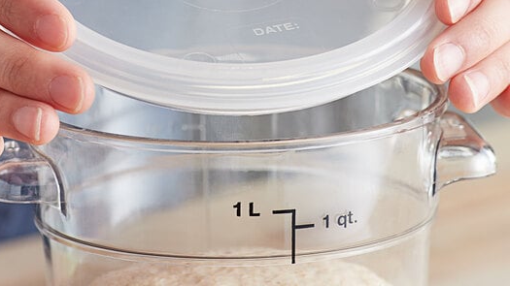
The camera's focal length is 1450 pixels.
Prompt: In this picture, how far from the camera is the container handle at column 20, row 177? [millimetres] No need to be exact. Digits only.
Response: 534

Prompt: What depth would a depth sensor at the camera report for the lid rim at column 241, row 77? [millimetres] No need to be exact. Digits only.
Response: 481

Prompt: Estimate the distance from the camera to the container rim at column 278, row 143. [millimetres] No need to be exact. Digits only.
Response: 502

Prompt: From the camera, how far is the clear plastic container at column 243, row 192? [millimetres] No need to be exact. Digits only.
Response: 520

Prompt: how far apart the container rim at column 278, row 143 and the lid rim at column 241, row 77
[millimetres] No need to be exact. Digits only.
Response: 35

Prompt: Let me know the depth of the spot at pixel column 240, row 197. [millimetres] No need to be exact. Digits only.
Response: 520

